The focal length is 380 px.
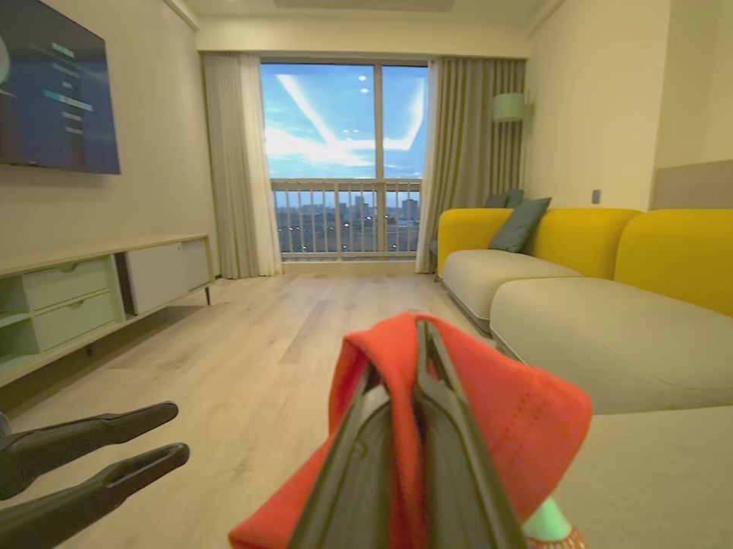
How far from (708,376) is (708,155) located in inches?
77.23

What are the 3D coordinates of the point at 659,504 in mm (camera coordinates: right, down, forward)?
(314, 249, 371)

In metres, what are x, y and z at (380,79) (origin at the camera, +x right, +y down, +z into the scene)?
(0.159, -2.108, 4.121)

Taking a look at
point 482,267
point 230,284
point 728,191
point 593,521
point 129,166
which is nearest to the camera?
point 593,521

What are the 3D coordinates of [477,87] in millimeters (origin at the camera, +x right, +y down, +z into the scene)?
(1157, -1950, 3860)

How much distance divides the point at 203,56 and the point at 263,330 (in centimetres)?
291.8

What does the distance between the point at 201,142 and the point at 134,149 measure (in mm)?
1063

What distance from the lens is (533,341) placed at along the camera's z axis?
1.32 metres

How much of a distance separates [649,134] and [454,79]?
2.34 metres

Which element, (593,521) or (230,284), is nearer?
(593,521)

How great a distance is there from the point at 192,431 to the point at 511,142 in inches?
152.14

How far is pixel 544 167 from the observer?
340.2 cm

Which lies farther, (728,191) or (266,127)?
(266,127)

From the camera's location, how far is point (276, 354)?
1897 millimetres

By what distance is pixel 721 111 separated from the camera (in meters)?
1.85

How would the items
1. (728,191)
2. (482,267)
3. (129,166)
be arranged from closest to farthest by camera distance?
(728,191)
(482,267)
(129,166)

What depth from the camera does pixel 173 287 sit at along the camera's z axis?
2.35 metres

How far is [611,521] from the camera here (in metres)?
0.36

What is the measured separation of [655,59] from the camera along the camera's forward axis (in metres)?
1.97

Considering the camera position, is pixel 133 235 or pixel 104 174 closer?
pixel 104 174

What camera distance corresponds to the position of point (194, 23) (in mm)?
3507

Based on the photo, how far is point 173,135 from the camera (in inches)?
124.97

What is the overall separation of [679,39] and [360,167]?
3.02 m
